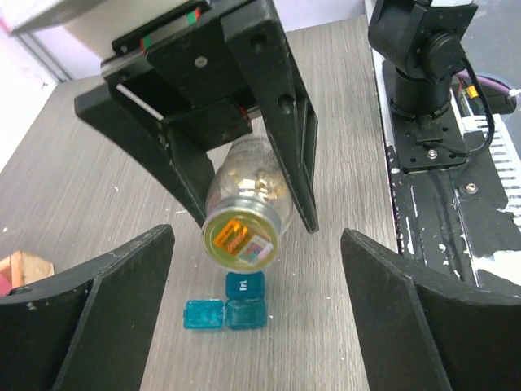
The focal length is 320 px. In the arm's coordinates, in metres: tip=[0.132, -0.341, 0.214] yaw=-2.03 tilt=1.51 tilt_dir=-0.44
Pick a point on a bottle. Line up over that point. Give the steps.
Bottle: at (248, 201)
Where the gripper would land: (255, 233)
Gap right in the image ≈ -0.001 m
Gap up in the image ≈ 0.013 m
Image right, in the arm's axes = (cos(yaw), sin(yaw)) = (cos(-2.03), sin(-2.03)) = (-0.443, -0.896)
Image up, in the arm's axes = (-sin(yaw), cos(yaw)) = (0.896, -0.443)
Move = gap right × image right + gap up × image up = -0.001 × (-0.443, -0.896) + 0.013 × (0.896, -0.443) = (0.012, -0.005) m
Goal = tip + move = (0.132, -0.341) + (0.012, -0.005) = (0.144, -0.346) m
Length of the move = √(0.012² + (-0.005)²) = 0.013 m
Already lined up (within 0.02 m)? 0.013 < 0.02, so yes
